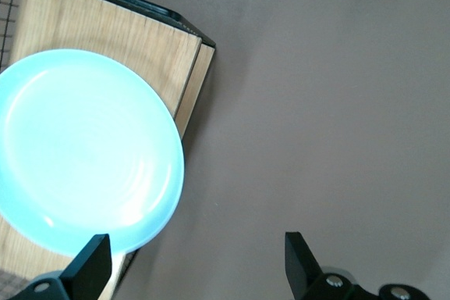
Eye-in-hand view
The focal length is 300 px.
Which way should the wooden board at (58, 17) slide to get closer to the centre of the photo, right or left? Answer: Right
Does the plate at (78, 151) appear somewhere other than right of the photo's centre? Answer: Yes
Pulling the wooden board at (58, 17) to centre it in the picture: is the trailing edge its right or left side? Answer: Left
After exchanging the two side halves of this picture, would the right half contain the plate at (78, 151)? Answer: Yes
